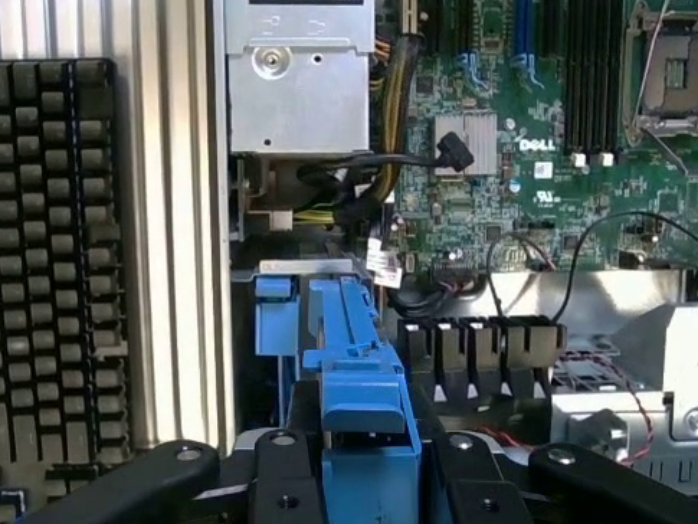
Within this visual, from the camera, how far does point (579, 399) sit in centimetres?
36.0

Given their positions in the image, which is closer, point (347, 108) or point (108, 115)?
point (347, 108)

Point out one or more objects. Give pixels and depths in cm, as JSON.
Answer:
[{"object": "green motherboard", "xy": [576, 177], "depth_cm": 42.4}, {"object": "black keyboard", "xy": [28, 278], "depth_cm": 38.4}]

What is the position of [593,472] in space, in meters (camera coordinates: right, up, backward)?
(0.042, -0.036, -0.101)

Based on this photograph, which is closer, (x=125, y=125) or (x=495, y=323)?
(x=495, y=323)

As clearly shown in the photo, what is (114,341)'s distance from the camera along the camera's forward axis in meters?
0.394

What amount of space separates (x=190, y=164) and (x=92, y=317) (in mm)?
129

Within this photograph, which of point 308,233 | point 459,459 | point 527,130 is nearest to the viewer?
point 459,459

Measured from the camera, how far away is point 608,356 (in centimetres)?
43.3

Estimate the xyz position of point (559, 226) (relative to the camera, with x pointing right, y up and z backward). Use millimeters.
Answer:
(156, 26, -429)

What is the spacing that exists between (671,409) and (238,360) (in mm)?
272

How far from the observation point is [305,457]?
0.336 feet

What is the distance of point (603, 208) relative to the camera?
430mm

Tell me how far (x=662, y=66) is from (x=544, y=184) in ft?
0.389

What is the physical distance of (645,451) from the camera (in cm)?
36.8

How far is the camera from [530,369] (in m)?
0.359

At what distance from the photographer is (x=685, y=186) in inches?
17.11

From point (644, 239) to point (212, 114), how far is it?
0.340 meters
